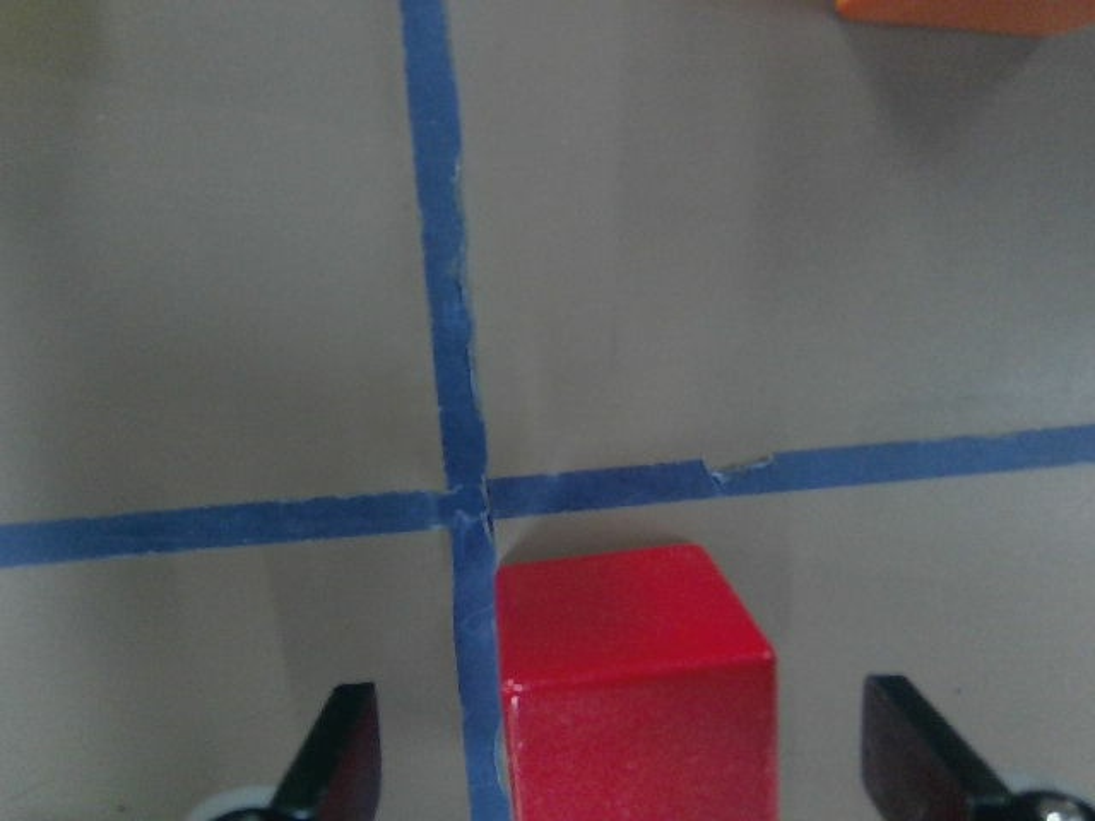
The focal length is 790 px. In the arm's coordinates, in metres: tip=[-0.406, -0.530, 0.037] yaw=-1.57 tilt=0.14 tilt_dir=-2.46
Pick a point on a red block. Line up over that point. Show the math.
Red block: pixel (640, 667)
Where the gripper would land: (613, 697)
Gap right in the picture ≈ 0.002 m
Gap up in the picture ≈ 0.016 m
Picture right, in the arm's axes = (cos(yaw), sin(yaw)) = (cos(-1.57), sin(-1.57)) = (0.001, -1.000)
Picture up, in the arm's axes = (-sin(yaw), cos(yaw)) = (1.000, 0.001)
Move = gap right × picture right + gap up × picture up = 0.002 × (0.001, -1.000) + 0.016 × (1.000, 0.001) = (0.016, -0.002) m
Goal = tip + move = (-0.406, -0.530) + (0.016, -0.002) = (-0.390, -0.532) m
Distance to move = √(0.016² + (-0.002)²) = 0.016 m
Lined up before moving (within 0.02 m)? 0.016 < 0.02, so yes
